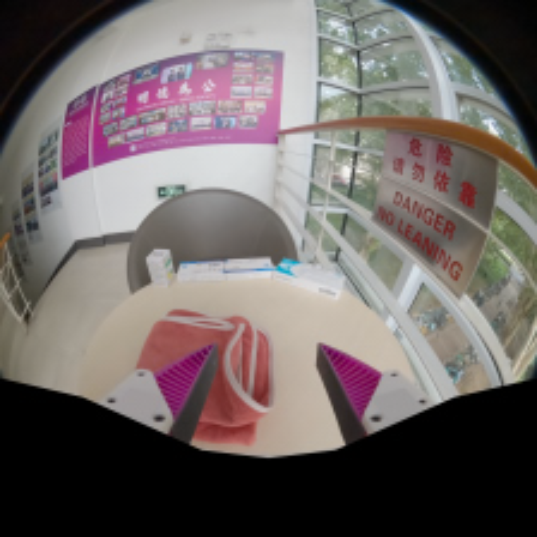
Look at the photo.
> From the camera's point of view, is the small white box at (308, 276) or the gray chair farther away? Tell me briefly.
Farther: the gray chair
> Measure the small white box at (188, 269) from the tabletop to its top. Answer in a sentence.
It stands 0.022 m high.
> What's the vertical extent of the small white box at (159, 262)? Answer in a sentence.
Its top is 0.076 m up.
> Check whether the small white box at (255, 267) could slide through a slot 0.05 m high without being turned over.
Yes
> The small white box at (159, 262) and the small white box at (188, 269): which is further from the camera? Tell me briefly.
the small white box at (188, 269)
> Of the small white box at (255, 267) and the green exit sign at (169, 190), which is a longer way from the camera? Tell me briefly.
Farther: the green exit sign
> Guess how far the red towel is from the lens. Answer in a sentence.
Its depth is about 0.175 m.
